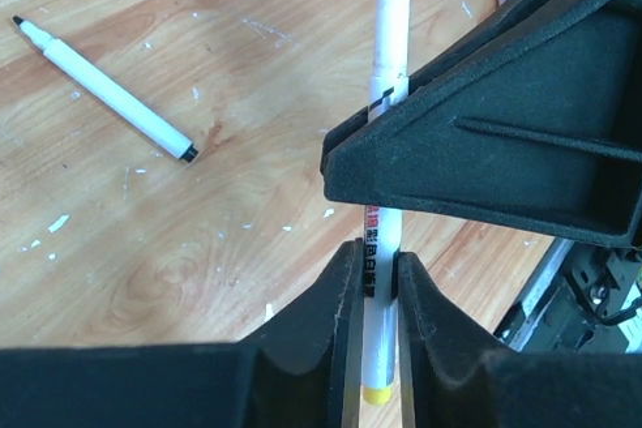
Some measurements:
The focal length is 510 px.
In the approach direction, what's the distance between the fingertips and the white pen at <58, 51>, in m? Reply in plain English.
The fingertips would draw level with the white pen at <58, 51> after a forward move of 0.090 meters.
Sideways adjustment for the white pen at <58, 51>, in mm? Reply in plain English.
Compared with the fingertips, the white pen at <58, 51> sits off to the side by 133 millimeters to the left.
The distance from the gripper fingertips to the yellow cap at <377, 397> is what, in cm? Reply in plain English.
Right now, the yellow cap at <377, 397> is 4.2 centimeters from the gripper tips.
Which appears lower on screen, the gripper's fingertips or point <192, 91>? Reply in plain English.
In the shot, the gripper's fingertips appear lower than point <192, 91>.
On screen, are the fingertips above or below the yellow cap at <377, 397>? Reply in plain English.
The fingertips appear above the yellow cap at <377, 397> in the frame.
